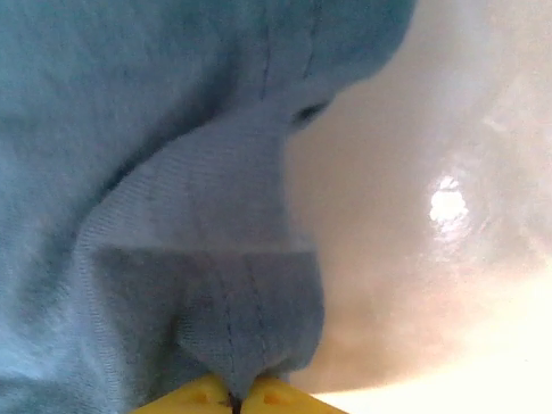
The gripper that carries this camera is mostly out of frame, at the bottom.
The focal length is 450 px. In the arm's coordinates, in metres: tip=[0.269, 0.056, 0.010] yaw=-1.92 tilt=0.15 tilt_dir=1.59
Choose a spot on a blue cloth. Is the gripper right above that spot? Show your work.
Blue cloth: pixel (88, 247)
Going straight down, the gripper lands at: (240, 386)
Offset right in the image ≈ -0.028 m
Offset up in the image ≈ 0.034 m
Image right, in the arm's axes = (cos(yaw), sin(yaw)) = (cos(-1.92), sin(-1.92)) = (-0.342, -0.940)
Image up, in the arm's axes = (-sin(yaw), cos(yaw)) = (0.940, -0.342)
Move = offset right · image right + offset up · image up = -0.028 · (-0.342, -0.940) + 0.034 · (0.940, -0.342) = (0.042, 0.015) m
Target = tip + move = (0.269, 0.056) + (0.042, 0.015) = (0.311, 0.071) m
Length of the move = √(0.042² + 0.015²) = 0.045 m
Lined up (within 0.02 m)? 0.045 ≥ 0.02, so no
